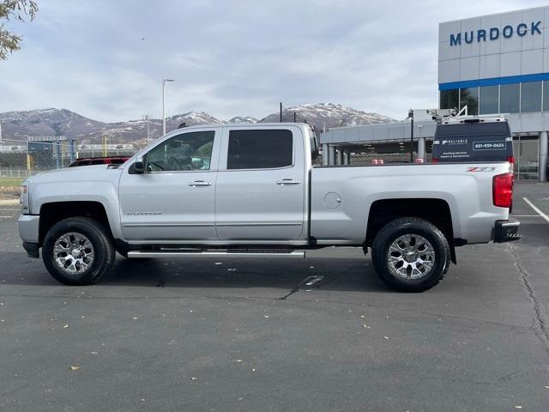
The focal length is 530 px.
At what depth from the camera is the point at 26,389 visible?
12.4 feet

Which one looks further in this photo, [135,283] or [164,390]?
[135,283]

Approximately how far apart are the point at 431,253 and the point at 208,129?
10.5 ft

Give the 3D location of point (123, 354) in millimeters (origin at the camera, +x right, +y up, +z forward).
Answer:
(-1258, -1237, 4441)

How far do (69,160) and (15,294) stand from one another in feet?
105

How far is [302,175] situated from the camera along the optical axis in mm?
6590

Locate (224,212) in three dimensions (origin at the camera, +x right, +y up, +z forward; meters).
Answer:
(-0.62, -0.08, 6.65)

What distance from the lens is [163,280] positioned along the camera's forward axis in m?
7.33

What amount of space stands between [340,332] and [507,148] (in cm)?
1096

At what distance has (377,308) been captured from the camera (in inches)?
227

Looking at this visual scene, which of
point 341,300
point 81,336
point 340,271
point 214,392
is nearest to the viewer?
point 214,392

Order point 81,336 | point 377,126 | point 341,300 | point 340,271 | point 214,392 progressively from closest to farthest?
point 214,392, point 81,336, point 341,300, point 340,271, point 377,126

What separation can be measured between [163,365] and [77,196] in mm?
3336

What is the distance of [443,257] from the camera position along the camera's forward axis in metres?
6.28

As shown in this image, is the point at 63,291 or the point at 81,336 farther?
the point at 63,291

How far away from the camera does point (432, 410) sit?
3420 mm

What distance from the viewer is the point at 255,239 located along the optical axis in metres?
6.73

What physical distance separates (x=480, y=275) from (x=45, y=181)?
5993 mm

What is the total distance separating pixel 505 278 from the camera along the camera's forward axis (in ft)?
23.5

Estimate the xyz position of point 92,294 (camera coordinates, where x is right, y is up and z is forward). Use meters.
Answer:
(-2.23, -1.09, 6.53)

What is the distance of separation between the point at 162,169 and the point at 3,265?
352cm

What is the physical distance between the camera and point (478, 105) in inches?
1499
